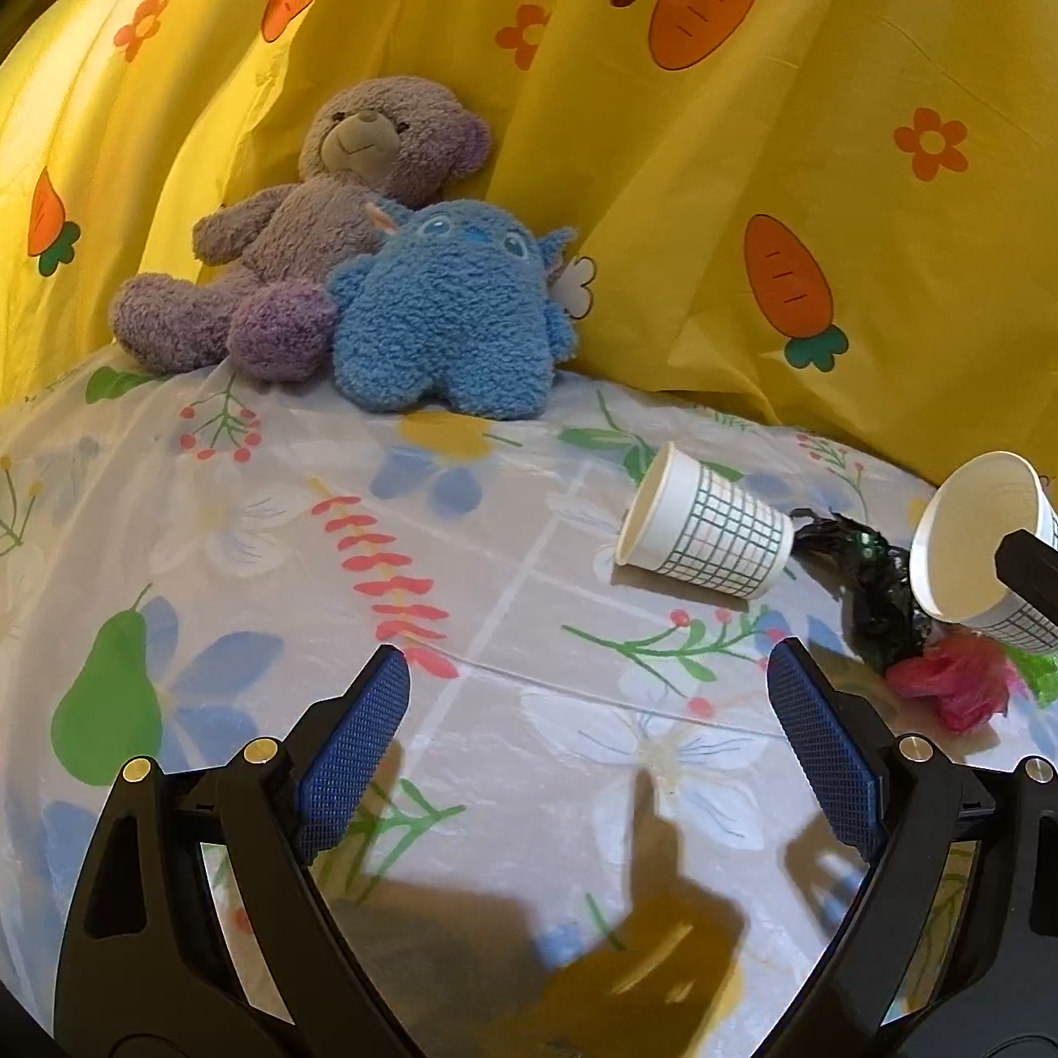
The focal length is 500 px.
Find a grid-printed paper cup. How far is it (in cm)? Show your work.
Position in the image: (705, 533)
Edge pixels: (679, 581), (735, 484)
Span in pixels = √((735 − 679)² + (581 − 484)²) = 112 px
Real span ≈ 5.6 cm
Depth = focal length × real span / span in pixels = 500 × 5.6 / 112 = 25.0 cm
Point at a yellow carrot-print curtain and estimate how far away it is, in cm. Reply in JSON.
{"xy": [839, 163], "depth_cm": 32.9}
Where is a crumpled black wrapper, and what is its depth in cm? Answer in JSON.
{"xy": [872, 586], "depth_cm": 25.8}
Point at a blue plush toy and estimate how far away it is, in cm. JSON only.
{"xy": [452, 313], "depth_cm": 31.5}
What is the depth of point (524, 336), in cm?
34.3
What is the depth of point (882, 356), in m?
0.410
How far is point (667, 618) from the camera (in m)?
0.239
